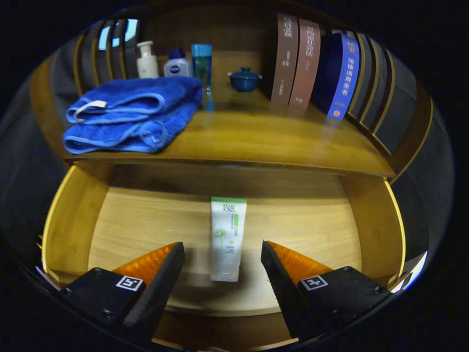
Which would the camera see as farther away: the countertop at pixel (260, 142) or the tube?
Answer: I think the tube.
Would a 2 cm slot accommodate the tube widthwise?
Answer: No
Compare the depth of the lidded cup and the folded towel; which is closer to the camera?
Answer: The folded towel is in front.
